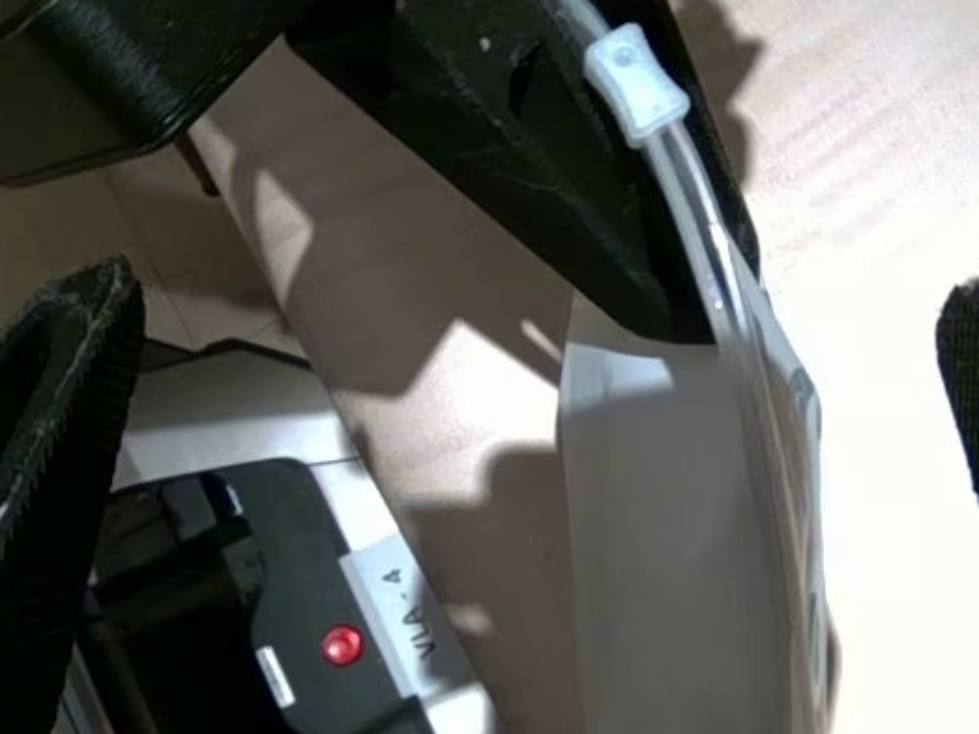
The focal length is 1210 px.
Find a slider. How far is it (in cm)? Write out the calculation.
Pixel: (633, 83)
Opposite edges: (606, 36), (663, 129)
Size in pixels = √((663 − 606)² + (129 − 36)²) = 109 px
True size ≈ 1.4 cm
Depth = focal length × true size ÷ size in pixels = 1210 × 1.4 ÷ 109 = 15.5 cm
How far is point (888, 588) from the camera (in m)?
0.285
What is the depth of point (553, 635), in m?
0.297
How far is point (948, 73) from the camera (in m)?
0.309
